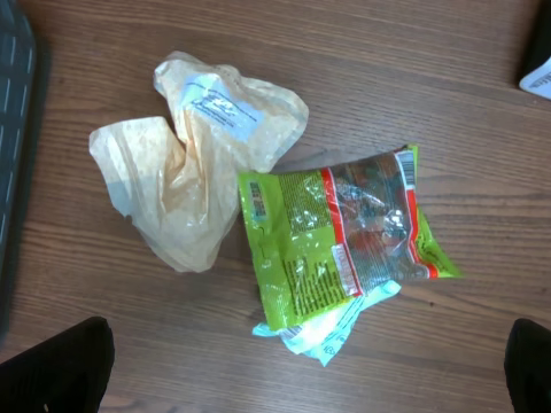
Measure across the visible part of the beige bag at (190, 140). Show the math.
Actual size ≈ 16.0 cm
Opposite edges: (134, 224), (238, 72)
Apparent size = sqrt((238 - 134)^2 + (224 - 72)^2) = 184 px
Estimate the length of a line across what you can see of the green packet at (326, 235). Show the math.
Actual size ≈ 16.2 cm
Opposite edges: (252, 254), (421, 212)
Apparent size = sqrt((421 - 252)^2 + (254 - 212)^2) = 174 px
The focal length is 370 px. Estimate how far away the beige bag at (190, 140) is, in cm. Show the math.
Depth = focal length * actual size / apparent size = 370 * 16.0 / 184 = 32.2 cm
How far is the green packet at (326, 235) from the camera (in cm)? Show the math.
Depth = focal length * actual size / apparent size = 370 * 16.2 / 174 = 34.4 cm
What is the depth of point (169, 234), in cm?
32.2
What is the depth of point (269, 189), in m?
0.345
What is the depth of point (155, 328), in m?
0.373
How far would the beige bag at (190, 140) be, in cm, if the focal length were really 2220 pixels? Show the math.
Depth = focal length * actual size / apparent size = 2220 * 16.0 / 184 = 193.0 cm
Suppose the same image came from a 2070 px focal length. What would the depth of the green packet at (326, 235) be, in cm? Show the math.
Depth = focal length * actual size / apparent size = 2070 * 16.2 / 174 = 192.7 cm
